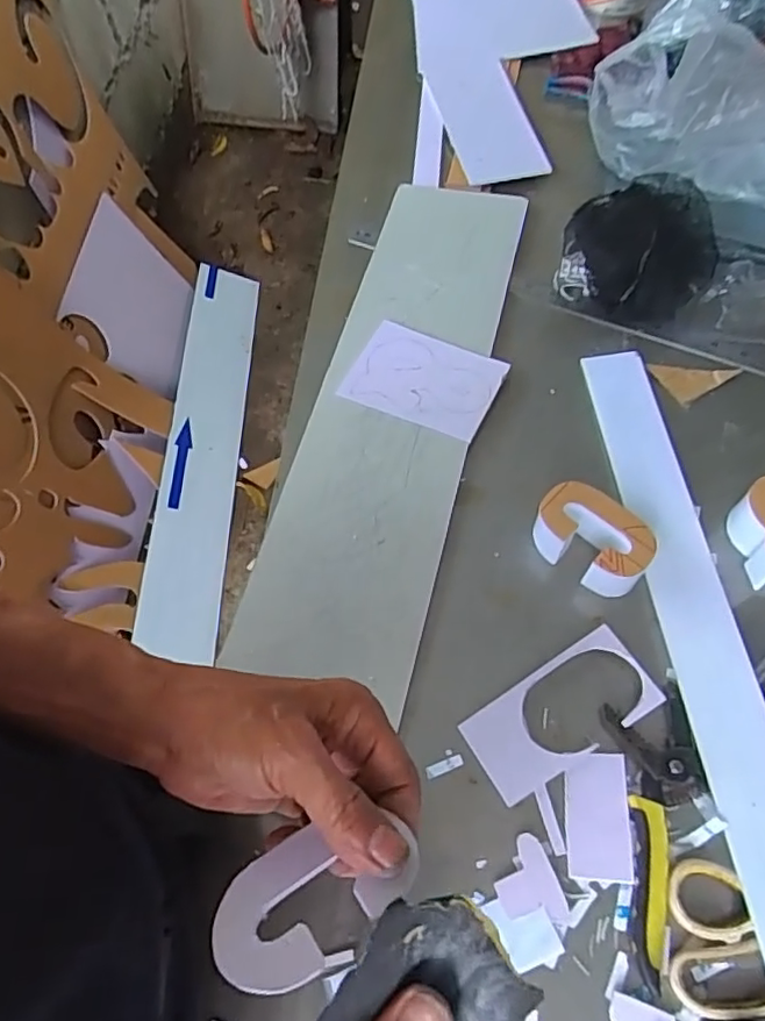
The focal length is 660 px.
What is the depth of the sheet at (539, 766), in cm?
44.6
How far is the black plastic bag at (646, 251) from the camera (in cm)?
61.3
